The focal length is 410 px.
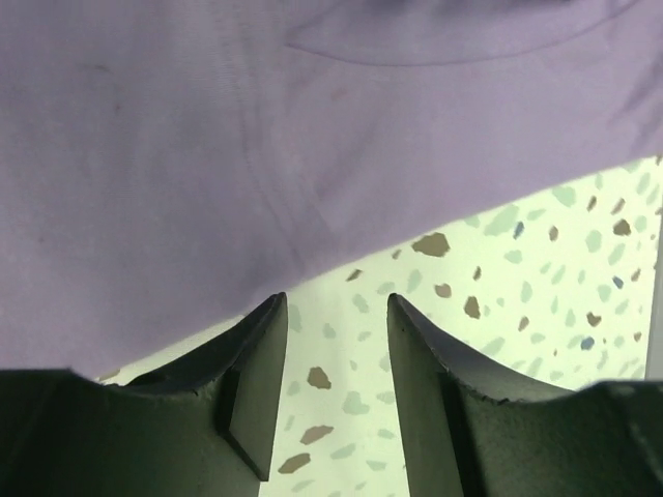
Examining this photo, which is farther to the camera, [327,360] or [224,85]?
[327,360]

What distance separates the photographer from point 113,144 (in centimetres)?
15.6

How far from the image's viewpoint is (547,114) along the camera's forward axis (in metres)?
0.228

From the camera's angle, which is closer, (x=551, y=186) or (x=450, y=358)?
(x=450, y=358)

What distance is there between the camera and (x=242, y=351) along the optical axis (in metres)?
0.092

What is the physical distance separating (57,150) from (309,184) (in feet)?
0.324

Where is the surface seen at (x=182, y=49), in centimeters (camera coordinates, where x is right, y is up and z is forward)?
(-6.0, 7.8, 15.4)

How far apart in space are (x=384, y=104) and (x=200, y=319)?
0.436 feet

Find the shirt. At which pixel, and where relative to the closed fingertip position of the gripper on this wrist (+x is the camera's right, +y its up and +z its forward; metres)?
[259, 134], offset (-0.033, 0.069, 0.023)

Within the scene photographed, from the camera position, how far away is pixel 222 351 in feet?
0.301

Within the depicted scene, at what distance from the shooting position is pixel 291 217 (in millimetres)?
190

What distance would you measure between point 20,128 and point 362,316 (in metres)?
0.172

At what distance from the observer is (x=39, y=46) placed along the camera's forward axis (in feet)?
0.453

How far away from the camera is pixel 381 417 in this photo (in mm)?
263

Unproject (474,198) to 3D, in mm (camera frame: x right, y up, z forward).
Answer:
(76, 32, 228)

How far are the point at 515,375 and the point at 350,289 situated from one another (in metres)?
0.143

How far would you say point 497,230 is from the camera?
0.245 meters

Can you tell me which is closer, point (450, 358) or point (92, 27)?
point (450, 358)
